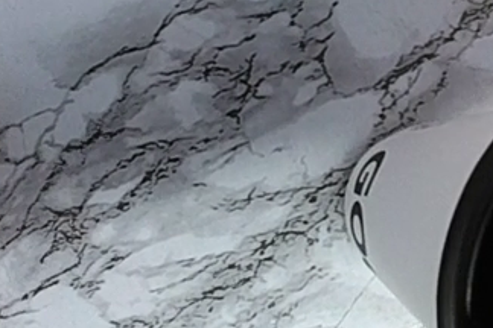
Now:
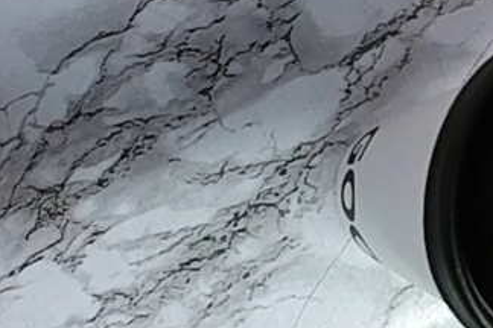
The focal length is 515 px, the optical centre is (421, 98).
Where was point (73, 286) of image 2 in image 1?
[90, 312]
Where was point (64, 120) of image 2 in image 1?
[83, 139]
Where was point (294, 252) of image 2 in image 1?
[322, 282]
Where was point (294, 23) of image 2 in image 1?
[328, 43]
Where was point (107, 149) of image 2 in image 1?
[128, 171]
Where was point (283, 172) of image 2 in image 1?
[313, 199]
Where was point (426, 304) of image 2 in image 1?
out of view
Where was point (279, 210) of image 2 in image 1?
[307, 238]
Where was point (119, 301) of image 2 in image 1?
out of view
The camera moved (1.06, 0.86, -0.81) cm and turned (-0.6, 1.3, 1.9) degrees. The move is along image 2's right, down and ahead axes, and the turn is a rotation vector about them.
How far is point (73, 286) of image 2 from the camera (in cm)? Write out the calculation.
Match in image 1: (90, 312)
Lens distortion: too large to triangulate
Depth by eye ≈ 15.4 cm
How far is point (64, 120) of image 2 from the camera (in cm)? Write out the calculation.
Match in image 1: (83, 139)
Lens distortion: too large to triangulate
Depth by eye ≈ 16.1 cm
